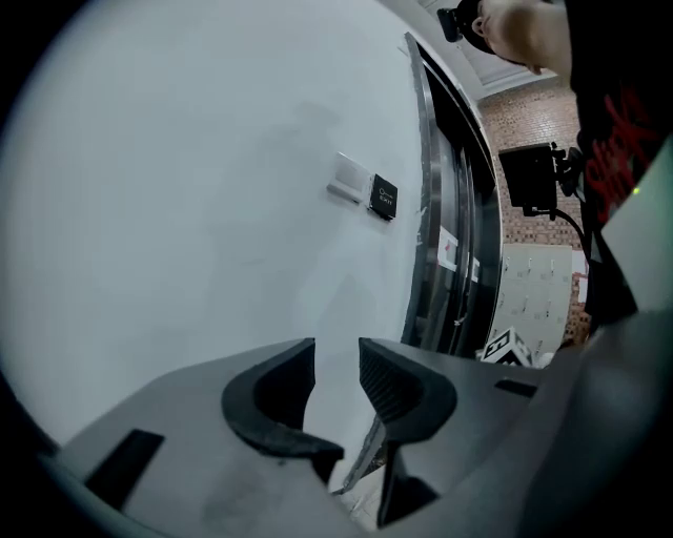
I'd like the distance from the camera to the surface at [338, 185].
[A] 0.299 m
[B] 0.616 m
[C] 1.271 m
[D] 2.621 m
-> A
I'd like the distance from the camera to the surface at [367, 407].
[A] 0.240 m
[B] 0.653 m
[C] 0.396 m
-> C
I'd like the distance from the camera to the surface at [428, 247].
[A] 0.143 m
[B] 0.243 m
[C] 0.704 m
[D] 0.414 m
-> D
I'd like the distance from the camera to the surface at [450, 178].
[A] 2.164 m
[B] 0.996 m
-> B
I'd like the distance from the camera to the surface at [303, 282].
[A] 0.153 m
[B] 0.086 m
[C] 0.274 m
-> C
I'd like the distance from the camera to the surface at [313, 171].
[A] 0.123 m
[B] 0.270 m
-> B
